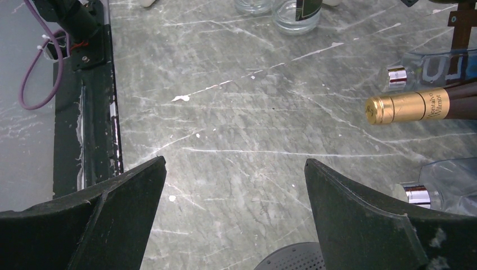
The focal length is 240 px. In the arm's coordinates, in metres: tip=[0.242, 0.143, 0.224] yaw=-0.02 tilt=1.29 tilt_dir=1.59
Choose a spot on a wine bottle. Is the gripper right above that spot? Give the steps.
Wine bottle: pixel (448, 102)
Where the gripper would land: (259, 209)
Error right in the image ≈ 0.180 m
Error up in the image ≈ 0.070 m
Image right, in the arm's axes = (cos(yaw), sin(yaw)) = (cos(-0.02), sin(-0.02)) = (1.000, -0.020)
Image up, in the arm's axes = (-sin(yaw), cos(yaw)) = (0.020, 1.000)
Move = error right × image right + error up × image up = 0.180 × (1.000, -0.020) + 0.070 × (0.020, 1.000) = (0.181, 0.066) m
New position = tip + move = (0.242, 0.143) + (0.181, 0.066) = (0.423, 0.209) m
Distance to move = √(0.181² + 0.066²) = 0.193 m
Lined up (within 0.02 m)? 0.193 ≥ 0.02, so no
